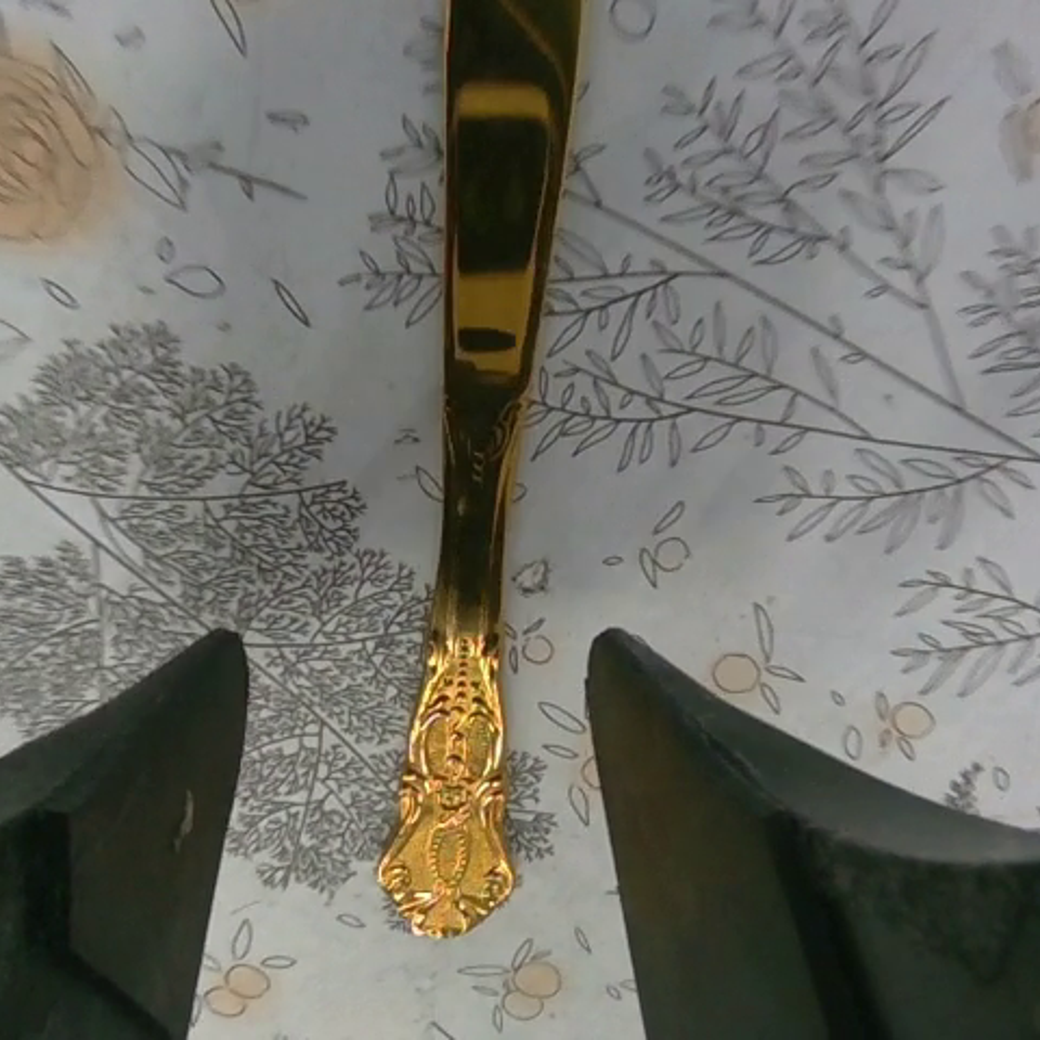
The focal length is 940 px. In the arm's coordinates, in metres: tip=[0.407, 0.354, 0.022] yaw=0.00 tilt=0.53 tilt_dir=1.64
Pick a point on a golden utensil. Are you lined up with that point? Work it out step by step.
Golden utensil: at (497, 63)
Where the gripper would land: (420, 606)
Gap right in the image ≈ 0.012 m
Gap up in the image ≈ 0.085 m
Image right, in the arm's axes = (cos(yaw), sin(yaw)) = (cos(0.00), sin(0.00)) = (1.000, 0.000)
Image up, in the arm's axes = (-sin(yaw), cos(yaw)) = (0.000, 1.000)
Move = gap right × image right + gap up × image up = 0.012 × (1.000, 0.000) + 0.085 × (0.000, 1.000) = (0.012, 0.085) m
New position = tip + move = (0.407, 0.354) + (0.012, 0.085) = (0.419, 0.439) m
Distance to move = √(0.012² + 0.085²) = 0.086 m
Lined up (within 0.02 m)? 0.086 ≥ 0.02, so no
